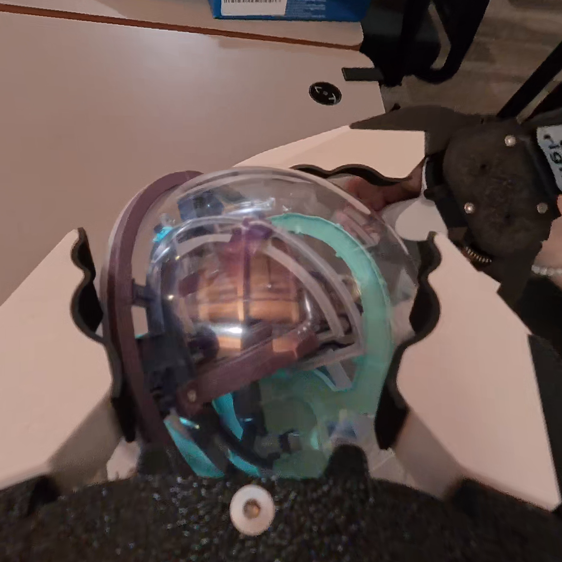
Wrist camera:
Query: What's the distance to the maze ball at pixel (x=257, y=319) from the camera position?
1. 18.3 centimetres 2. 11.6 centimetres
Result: 2.
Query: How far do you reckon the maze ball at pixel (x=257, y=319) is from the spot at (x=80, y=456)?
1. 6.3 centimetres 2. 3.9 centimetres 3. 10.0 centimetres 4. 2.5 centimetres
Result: 1.
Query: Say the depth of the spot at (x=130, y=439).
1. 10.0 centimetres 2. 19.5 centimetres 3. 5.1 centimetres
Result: 1.
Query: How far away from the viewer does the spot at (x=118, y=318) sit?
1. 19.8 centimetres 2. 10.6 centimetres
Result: 2.
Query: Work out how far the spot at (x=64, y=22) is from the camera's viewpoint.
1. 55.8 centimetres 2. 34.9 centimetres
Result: 2.
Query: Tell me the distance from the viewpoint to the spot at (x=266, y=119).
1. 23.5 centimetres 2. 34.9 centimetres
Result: 2.
